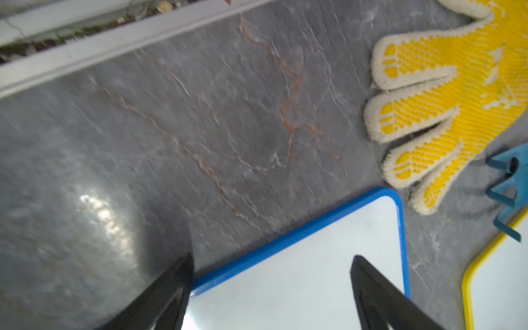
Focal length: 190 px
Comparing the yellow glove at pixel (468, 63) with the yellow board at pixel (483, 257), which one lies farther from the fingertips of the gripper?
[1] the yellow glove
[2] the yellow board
[2] the yellow board
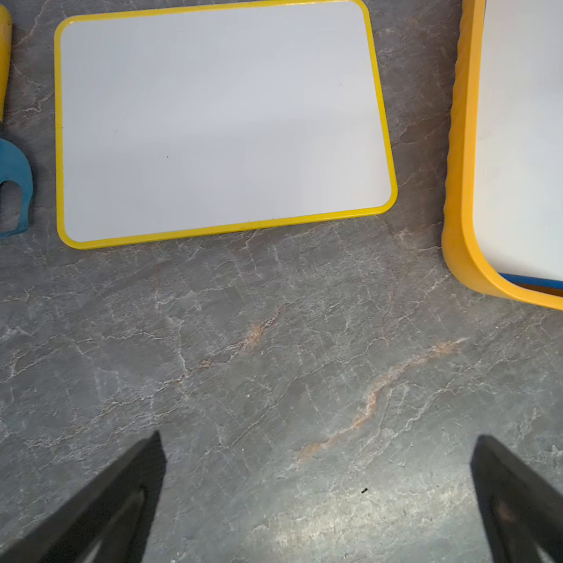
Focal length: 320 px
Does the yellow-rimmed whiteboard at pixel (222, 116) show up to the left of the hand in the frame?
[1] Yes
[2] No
[1] Yes
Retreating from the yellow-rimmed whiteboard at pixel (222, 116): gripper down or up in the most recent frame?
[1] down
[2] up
[1] down
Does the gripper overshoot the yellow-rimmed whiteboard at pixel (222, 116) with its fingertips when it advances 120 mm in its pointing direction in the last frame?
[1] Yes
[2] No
[2] No
